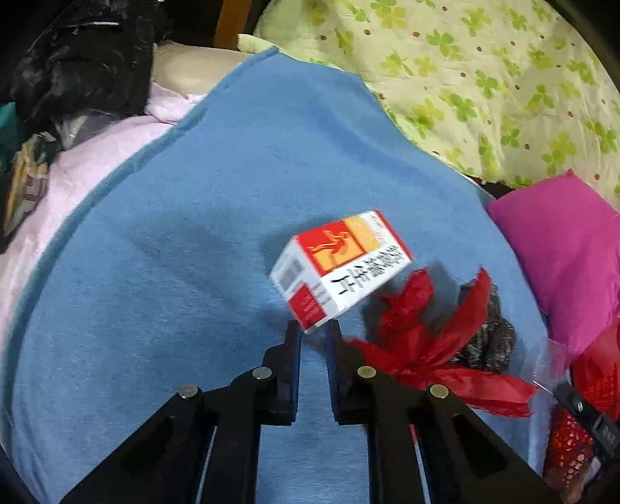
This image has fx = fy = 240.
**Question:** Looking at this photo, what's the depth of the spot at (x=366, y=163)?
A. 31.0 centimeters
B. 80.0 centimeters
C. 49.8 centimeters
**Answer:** A. 31.0 centimeters

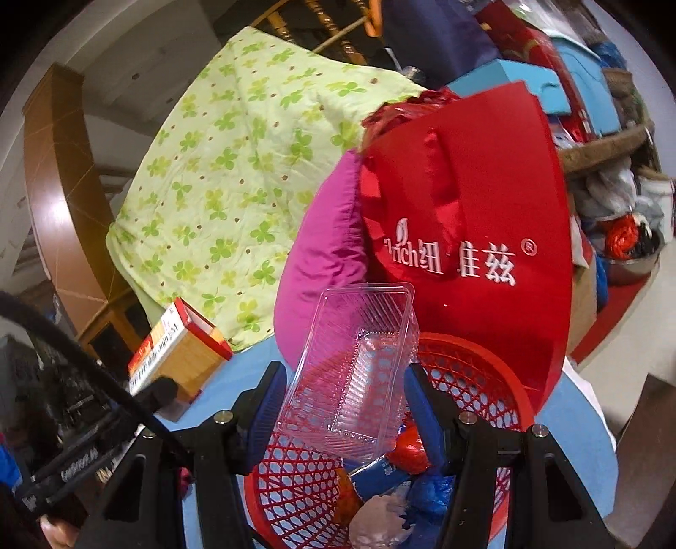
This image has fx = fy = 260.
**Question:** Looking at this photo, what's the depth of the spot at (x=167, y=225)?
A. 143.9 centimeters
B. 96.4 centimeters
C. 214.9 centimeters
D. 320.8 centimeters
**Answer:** B. 96.4 centimeters

